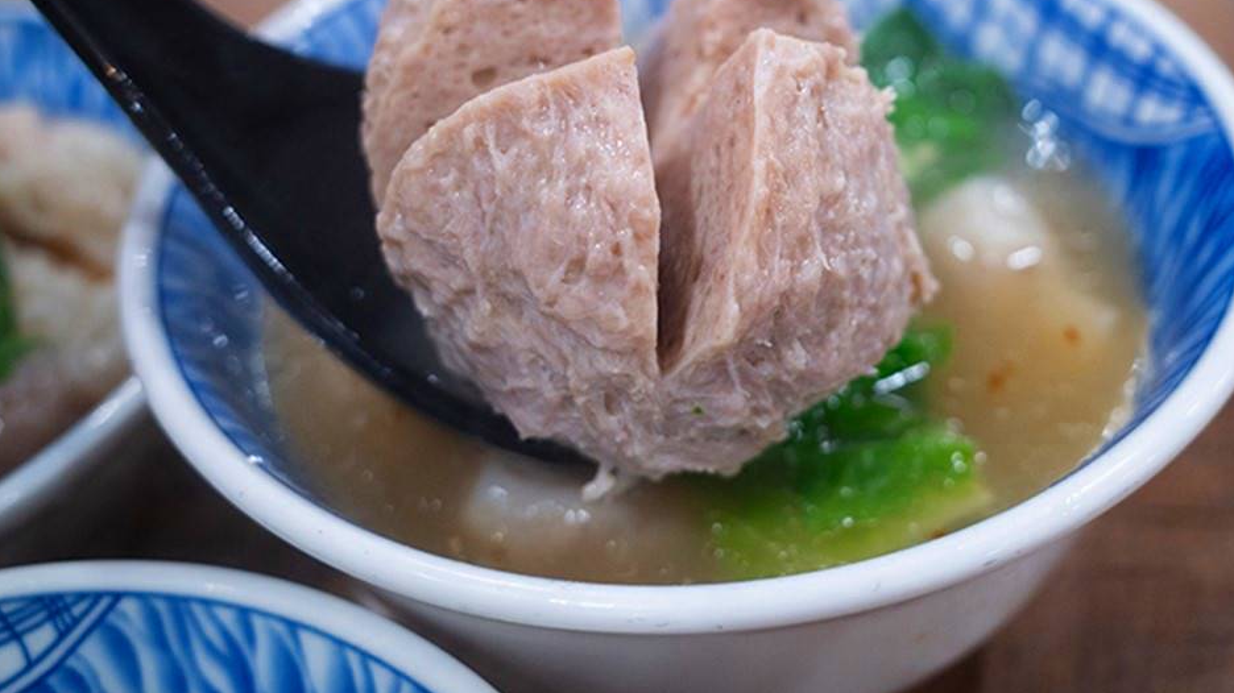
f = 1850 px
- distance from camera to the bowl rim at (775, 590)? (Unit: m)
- 0.170 m
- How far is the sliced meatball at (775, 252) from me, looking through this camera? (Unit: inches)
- 6.8 in
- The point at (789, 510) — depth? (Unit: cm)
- 20.1 cm
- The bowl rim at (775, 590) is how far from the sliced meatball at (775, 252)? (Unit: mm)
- 31 mm
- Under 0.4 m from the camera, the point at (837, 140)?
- Yes
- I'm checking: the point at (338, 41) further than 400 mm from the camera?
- No
